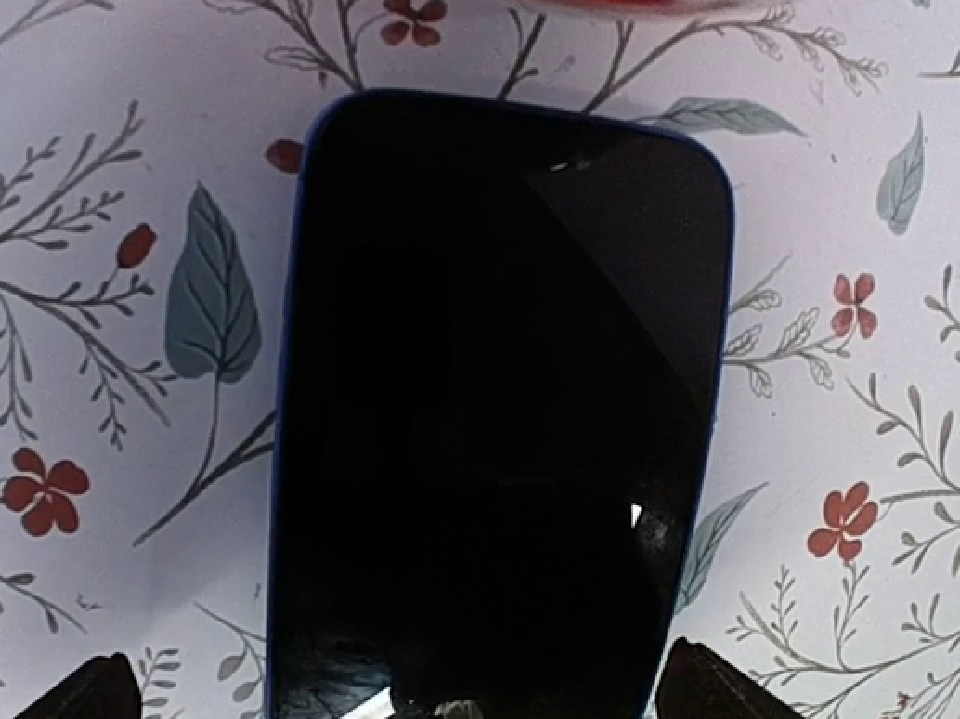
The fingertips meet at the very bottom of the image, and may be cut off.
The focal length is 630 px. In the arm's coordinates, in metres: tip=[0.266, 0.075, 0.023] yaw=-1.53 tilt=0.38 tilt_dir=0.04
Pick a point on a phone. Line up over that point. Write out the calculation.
Phone: pixel (507, 283)
Going straight down, the gripper lands at: (396, 667)
Gap right in the image ≈ 0.019 m
Gap up in the image ≈ 0.065 m
Image right, in the arm's axes = (cos(yaw), sin(yaw)) = (cos(-1.53), sin(-1.53)) = (0.041, -0.999)
Image up, in the arm's axes = (-sin(yaw), cos(yaw)) = (0.999, 0.041)
Move = gap right · image right + gap up · image up = 0.019 · (0.041, -0.999) + 0.065 · (0.999, 0.041) = (0.066, -0.016) m
Target = tip + move = (0.266, 0.075) + (0.066, -0.016) = (0.332, 0.059) m
Length of the move = √(0.066² + (-0.016)²) = 0.068 m
Lined up already (within 0.02 m)? 0.068 ≥ 0.02, so no
